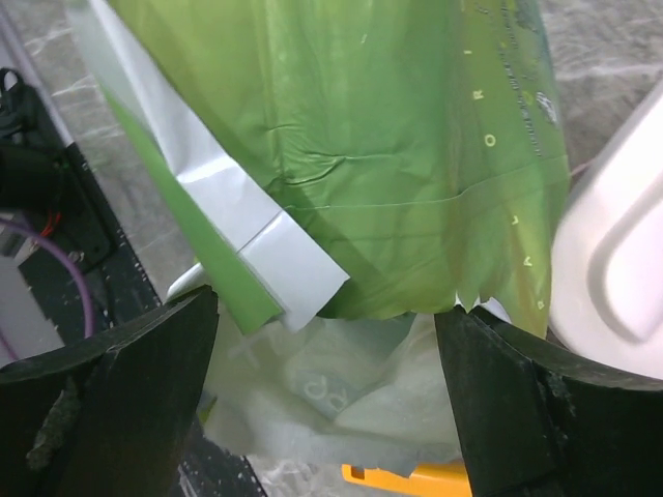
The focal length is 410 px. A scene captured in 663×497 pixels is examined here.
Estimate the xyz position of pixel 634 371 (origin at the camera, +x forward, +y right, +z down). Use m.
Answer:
(0.196, 0.144, 0.061)

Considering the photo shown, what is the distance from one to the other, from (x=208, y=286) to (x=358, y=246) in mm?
59

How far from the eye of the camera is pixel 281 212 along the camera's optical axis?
105 millimetres

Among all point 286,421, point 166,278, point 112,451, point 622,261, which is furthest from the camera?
point 166,278

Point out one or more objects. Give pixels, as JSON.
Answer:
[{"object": "orange-yellow plastic scoop", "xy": [404, 483]}]

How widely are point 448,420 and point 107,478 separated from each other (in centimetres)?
10.1

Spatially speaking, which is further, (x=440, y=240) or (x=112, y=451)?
(x=440, y=240)

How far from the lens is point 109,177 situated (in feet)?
1.29

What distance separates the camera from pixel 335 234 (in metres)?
0.11

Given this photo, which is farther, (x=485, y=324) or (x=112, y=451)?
(x=485, y=324)

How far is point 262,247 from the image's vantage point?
0.11 meters

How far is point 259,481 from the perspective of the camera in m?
0.37

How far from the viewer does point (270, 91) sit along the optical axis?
105 millimetres

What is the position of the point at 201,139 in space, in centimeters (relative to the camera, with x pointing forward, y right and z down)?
(10.3, -3.5, -2.7)

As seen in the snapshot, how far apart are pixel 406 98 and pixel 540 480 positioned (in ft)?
0.28

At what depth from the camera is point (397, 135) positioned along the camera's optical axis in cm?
10.4

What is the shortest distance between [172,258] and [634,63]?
15.94 inches

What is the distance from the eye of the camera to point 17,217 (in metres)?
0.40
